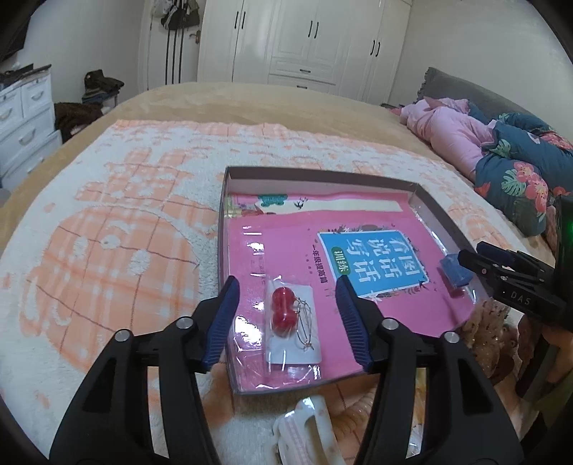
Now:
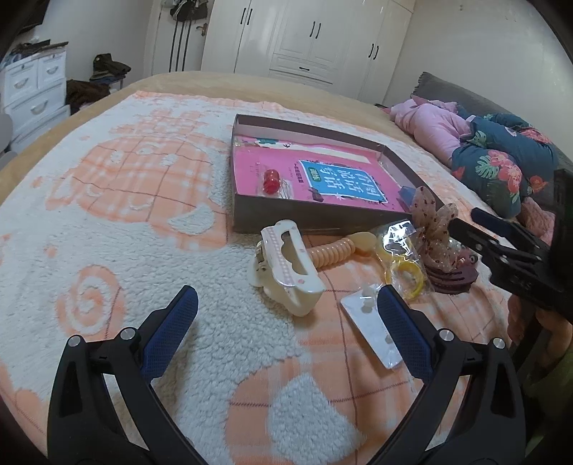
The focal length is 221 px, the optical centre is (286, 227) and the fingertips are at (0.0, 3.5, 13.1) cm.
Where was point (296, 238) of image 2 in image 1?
[324, 428]
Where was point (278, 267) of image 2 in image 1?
out of view
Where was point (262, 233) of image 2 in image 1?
[279, 429]
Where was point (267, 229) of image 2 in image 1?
[286, 420]
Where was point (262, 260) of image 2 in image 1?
[281, 459]
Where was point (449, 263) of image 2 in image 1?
[491, 364]
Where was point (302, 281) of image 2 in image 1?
out of view
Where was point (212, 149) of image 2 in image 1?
[197, 231]
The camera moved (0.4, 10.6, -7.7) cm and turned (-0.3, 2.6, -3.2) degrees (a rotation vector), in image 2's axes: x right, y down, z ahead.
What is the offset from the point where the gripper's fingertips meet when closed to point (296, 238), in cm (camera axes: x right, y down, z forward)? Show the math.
Match in image 1: (324, 428)
Lens distortion: too large to triangulate
Estimated depth: about 16.2 cm
Right of the camera = (x - centre x) * depth / focal length = (296 - 286) * 16.2 / 221 = 0.7 cm
Down from the camera = (y - centre y) * depth / focal length = (238 - 227) * 16.2 / 221 = 0.8 cm
From the fingertips = (right, down, depth) - fingertips = (0.7, 0.8, 16.2) - (0.0, 3.5, 13.1) = (0.7, -2.7, 3.1) cm
If I closed now, would that point be between the fingertips? no
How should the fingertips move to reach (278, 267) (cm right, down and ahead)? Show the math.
Match in image 1: out of view, so can't triangulate
Estimated depth: about 13.6 cm
Right of the camera = (x - centre x) * depth / focal length = (278 - 286) * 13.6 / 221 = -0.5 cm
Down from the camera = (y - centre y) * depth / focal length = (267 - 227) * 13.6 / 221 = 2.5 cm
From the fingertips = (right, down, depth) - fingertips = (-0.5, 2.5, 13.6) - (0.0, 3.5, 13.1) = (-0.5, -1.0, 0.5) cm
If I closed now, would that point be between the fingertips? maybe
